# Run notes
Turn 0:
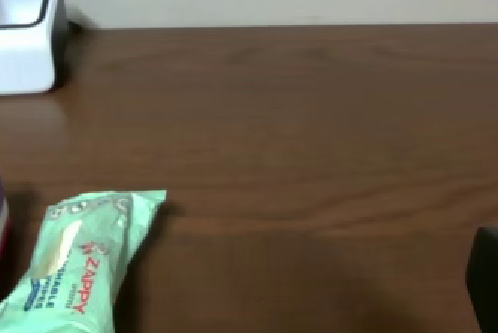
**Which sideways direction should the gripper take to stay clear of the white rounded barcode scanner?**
Right

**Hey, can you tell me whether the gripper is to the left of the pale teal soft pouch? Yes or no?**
No

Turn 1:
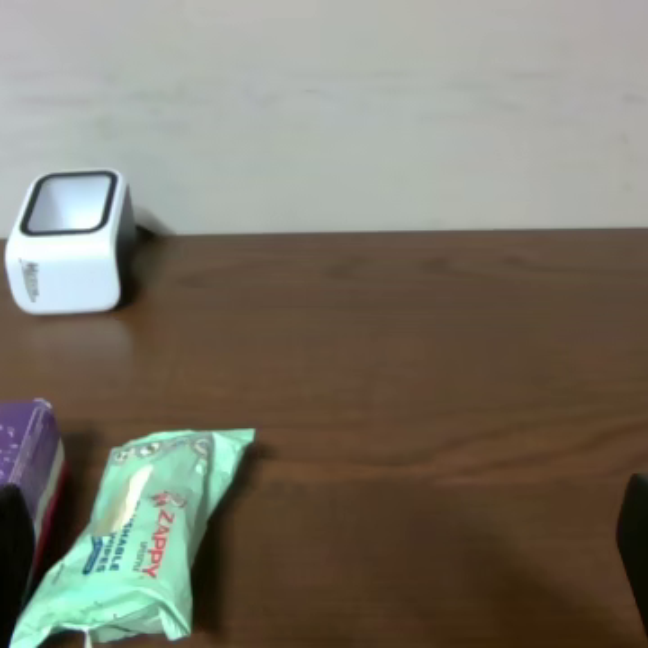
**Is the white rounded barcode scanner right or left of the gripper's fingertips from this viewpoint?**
Left

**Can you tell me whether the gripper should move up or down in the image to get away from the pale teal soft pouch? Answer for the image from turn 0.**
Up

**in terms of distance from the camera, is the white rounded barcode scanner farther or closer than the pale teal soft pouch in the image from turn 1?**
Farther

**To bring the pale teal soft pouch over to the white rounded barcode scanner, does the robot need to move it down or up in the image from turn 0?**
Up

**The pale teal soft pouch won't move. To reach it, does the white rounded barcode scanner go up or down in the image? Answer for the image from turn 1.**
Down

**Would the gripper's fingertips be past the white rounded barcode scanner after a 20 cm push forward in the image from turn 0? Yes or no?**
No

